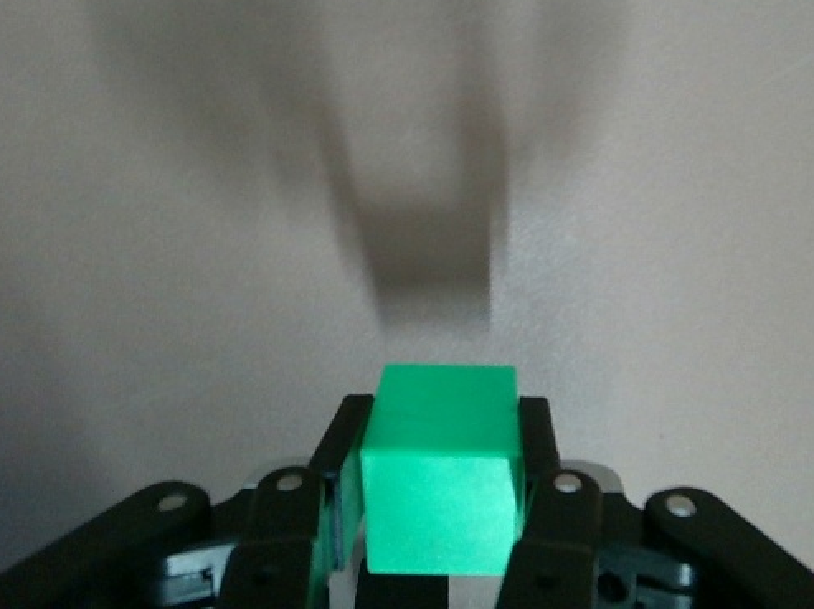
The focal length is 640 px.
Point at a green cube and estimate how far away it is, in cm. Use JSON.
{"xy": [441, 443], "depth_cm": 12.9}
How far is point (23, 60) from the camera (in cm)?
17.4
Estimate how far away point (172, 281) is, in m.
0.203
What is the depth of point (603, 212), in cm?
19.8
